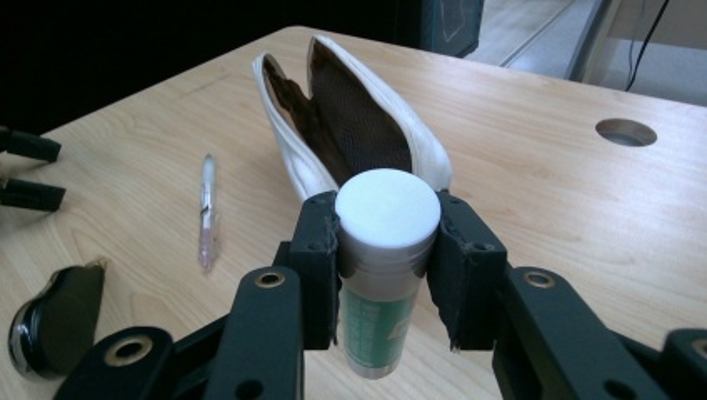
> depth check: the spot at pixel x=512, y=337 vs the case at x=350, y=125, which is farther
The more distant is the case at x=350, y=125.
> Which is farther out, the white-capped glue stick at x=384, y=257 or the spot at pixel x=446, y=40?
That's the spot at pixel x=446, y=40.
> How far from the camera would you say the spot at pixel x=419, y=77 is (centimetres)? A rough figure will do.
The depth is 46 centimeters.
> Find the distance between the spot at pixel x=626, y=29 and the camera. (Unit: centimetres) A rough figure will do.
Approximately 125 centimeters.
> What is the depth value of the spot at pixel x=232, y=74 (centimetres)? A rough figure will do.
52 centimeters from the camera.
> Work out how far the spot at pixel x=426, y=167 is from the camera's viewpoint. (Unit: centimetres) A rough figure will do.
About 18 centimeters.
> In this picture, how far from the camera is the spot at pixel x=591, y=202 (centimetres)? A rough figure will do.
28 centimeters or so.
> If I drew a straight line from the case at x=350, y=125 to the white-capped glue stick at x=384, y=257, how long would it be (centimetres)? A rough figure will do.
19 centimeters or so.
